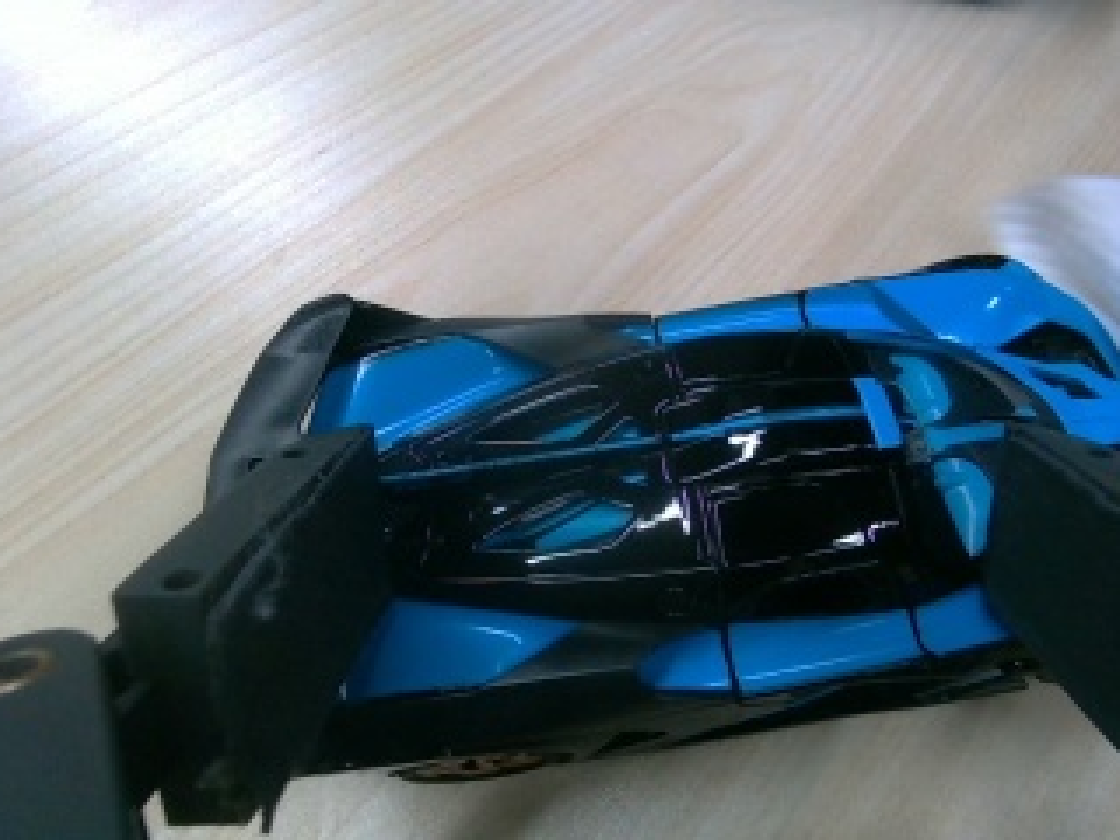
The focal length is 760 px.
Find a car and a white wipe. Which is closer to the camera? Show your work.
Car: pixel (687, 484), depth ≈ 9.0 cm
White wipe: pixel (1090, 229), depth ≈ 15.5 cm
Depths: 9.0 < 15.5
Answer: car
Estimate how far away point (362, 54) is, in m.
0.209
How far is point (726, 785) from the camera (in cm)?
11.0
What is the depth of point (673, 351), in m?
0.101
